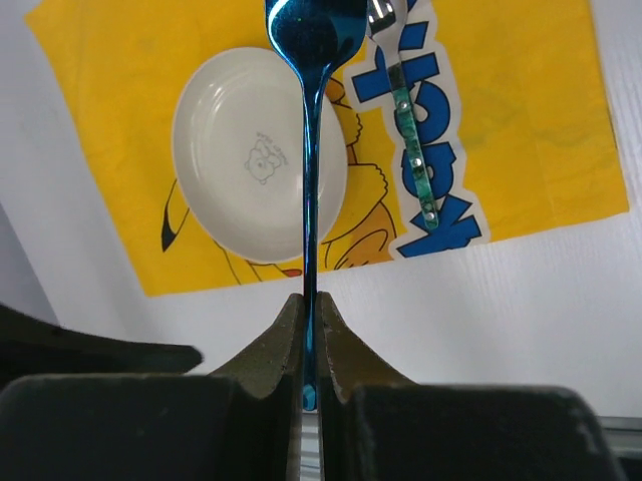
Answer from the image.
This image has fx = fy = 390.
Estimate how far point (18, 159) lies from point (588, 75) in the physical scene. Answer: 73.2 cm.
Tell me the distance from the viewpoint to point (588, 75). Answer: 25.4 cm.
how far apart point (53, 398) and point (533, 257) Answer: 33.3 cm.
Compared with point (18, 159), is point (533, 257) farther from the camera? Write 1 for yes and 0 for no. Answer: 0
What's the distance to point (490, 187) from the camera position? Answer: 30.4 cm.
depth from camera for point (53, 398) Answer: 3.2 cm.
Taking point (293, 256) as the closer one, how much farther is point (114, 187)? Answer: 13.2 cm.
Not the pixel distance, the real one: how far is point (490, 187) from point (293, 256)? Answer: 18.5 cm.
